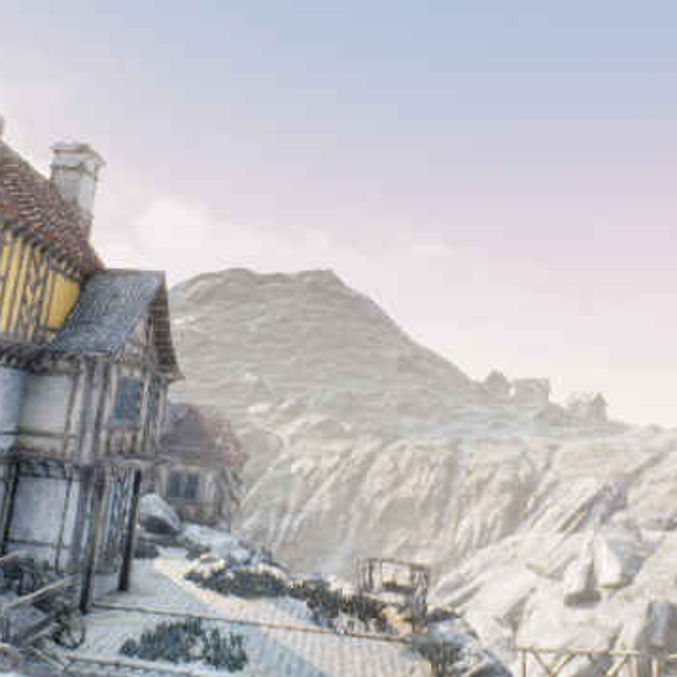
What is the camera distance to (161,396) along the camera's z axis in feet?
82.3

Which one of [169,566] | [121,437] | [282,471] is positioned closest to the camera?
[121,437]

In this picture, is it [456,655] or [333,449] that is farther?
[333,449]

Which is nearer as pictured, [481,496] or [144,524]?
[144,524]

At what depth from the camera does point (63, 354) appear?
17.3 metres

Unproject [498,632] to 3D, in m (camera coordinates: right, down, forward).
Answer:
(9.95, 18.55, 42.26)

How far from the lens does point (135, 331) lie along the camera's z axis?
63.0 ft

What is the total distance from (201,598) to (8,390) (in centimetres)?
881

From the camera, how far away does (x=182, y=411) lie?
117ft

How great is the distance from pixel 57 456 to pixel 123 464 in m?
1.83

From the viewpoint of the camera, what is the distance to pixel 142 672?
13.7m

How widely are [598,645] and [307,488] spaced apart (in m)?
34.6

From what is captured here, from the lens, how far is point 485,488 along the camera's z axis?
64170 millimetres

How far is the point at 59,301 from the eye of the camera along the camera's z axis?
17.7 meters

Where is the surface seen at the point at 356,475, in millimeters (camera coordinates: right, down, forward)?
(1564, 14581, 68569)

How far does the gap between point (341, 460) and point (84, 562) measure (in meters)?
55.6

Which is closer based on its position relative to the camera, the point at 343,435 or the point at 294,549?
the point at 294,549

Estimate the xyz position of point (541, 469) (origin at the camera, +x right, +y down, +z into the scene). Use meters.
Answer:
(21.73, 13.87, 70.16)

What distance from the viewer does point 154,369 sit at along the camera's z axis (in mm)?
20934

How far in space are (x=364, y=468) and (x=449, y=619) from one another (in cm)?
5139

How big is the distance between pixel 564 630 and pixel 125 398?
30.3m

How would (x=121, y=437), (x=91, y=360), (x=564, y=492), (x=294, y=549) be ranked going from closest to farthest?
1. (x=91, y=360)
2. (x=121, y=437)
3. (x=294, y=549)
4. (x=564, y=492)

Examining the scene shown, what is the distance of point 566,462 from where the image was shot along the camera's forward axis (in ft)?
230
